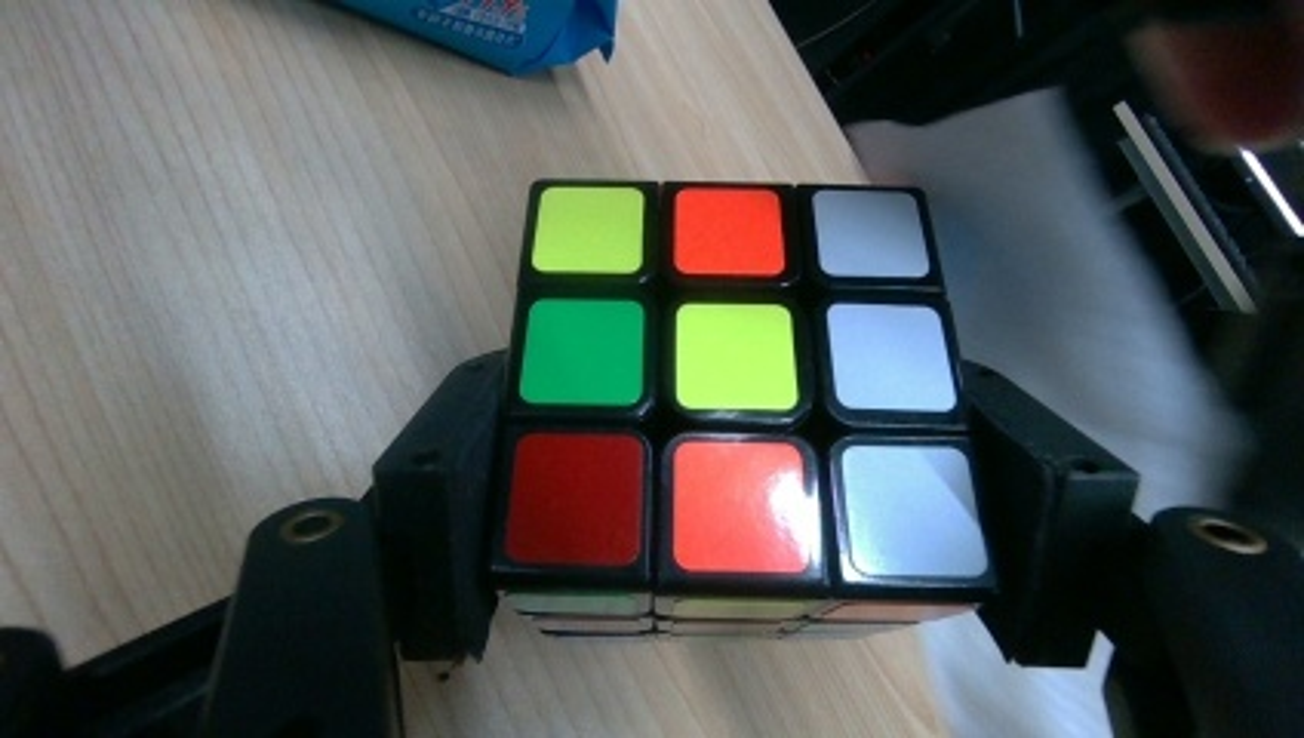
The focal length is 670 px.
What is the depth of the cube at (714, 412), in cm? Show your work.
True span ≈ 4.8 cm
Edges: (505, 412), (964, 412)
Span in the image = 964 - 505 = 459 px
Depth = focal length * true span / span in the image = 670 * 4.8 / 459 = 7.0 cm
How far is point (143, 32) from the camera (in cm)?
15.0
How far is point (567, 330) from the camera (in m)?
0.075
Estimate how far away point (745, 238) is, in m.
0.081
